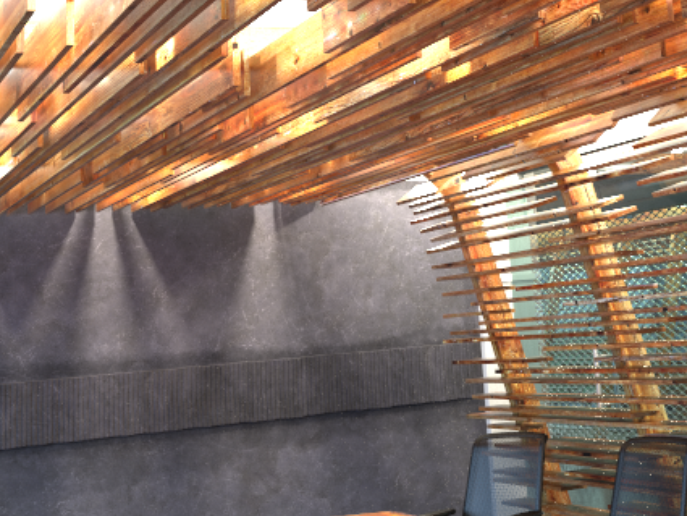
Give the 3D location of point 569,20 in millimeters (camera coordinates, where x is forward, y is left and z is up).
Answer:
(5113, -823, 859)

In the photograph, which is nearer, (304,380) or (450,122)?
(450,122)

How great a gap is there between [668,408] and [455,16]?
585 cm

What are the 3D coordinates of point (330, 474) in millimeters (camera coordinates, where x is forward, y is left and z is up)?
(11579, 72, -1640)

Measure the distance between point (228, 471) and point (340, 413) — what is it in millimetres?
959

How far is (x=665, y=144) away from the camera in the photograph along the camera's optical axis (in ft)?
24.5

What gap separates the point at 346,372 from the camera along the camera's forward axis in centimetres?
1165

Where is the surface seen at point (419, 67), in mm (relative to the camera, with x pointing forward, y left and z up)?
(5753, -302, 766)

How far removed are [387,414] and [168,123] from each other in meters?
5.46

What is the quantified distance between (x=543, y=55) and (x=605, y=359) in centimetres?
351

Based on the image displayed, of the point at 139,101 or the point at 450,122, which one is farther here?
the point at 450,122

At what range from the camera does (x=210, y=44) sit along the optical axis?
503cm

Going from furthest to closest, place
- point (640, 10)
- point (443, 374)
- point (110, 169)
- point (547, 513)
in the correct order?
point (443, 374) → point (547, 513) → point (110, 169) → point (640, 10)

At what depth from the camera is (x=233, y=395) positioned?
11.3 meters

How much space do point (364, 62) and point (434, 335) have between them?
6.69 metres

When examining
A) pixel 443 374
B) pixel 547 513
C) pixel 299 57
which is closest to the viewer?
pixel 299 57

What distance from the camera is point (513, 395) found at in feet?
32.9

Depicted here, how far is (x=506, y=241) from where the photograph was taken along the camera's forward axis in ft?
39.9

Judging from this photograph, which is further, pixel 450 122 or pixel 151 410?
pixel 151 410

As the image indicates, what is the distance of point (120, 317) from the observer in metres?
11.1

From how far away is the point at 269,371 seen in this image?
450 inches

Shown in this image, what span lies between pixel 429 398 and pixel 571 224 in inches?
146

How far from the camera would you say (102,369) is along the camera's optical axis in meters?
11.0
